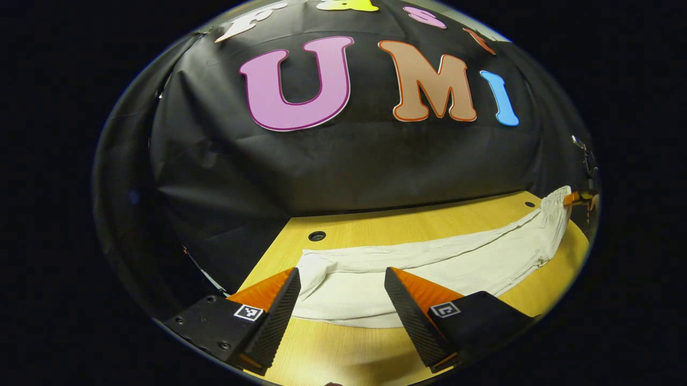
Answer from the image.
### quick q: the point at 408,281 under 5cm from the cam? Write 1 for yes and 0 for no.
0

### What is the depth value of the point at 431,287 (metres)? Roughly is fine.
~0.09m

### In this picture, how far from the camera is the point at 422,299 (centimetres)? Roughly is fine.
~8cm

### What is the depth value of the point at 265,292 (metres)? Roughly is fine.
~0.09m

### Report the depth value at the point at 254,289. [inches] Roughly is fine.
~4in

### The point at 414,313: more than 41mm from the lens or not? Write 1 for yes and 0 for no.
1

